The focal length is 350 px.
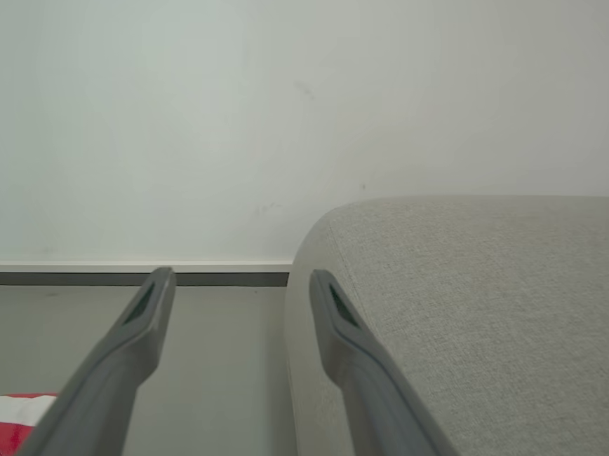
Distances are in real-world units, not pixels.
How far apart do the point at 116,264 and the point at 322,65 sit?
581mm

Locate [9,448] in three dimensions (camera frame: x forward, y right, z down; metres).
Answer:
(0.295, -0.316, 0.239)

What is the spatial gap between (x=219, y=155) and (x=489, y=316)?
0.515 m

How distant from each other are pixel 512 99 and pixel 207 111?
531 mm

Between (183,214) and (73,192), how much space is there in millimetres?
224

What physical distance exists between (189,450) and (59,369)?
0.971ft

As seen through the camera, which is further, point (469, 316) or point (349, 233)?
point (349, 233)

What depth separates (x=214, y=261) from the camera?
75.2cm

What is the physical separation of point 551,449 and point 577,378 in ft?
0.175

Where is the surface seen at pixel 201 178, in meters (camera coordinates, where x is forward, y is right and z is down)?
(0.655, -0.203, -0.098)

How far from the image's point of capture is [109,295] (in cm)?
72.0

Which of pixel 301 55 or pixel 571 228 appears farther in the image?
pixel 301 55

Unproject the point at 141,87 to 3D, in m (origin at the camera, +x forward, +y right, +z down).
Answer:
(0.560, -0.276, -0.241)

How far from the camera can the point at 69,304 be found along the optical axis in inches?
26.80

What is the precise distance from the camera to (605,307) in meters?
0.270

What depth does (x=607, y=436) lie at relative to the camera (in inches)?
7.52

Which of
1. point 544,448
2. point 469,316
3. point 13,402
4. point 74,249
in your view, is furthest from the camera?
point 74,249

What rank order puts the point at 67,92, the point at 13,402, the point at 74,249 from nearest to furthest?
the point at 13,402 → the point at 67,92 → the point at 74,249

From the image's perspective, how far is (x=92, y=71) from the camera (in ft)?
1.755

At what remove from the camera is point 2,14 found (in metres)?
0.473

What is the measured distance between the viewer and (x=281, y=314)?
0.733 metres

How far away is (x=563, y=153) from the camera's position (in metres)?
0.732

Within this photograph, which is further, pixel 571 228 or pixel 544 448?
pixel 571 228
